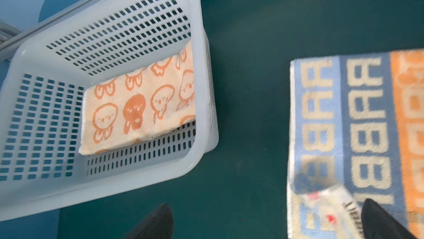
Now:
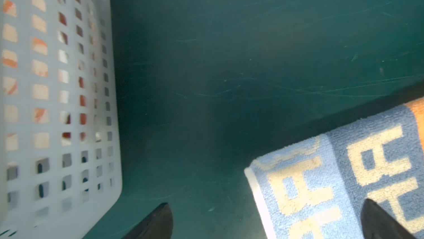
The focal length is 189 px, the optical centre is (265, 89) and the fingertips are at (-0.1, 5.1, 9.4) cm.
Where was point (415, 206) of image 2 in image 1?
[377, 105]
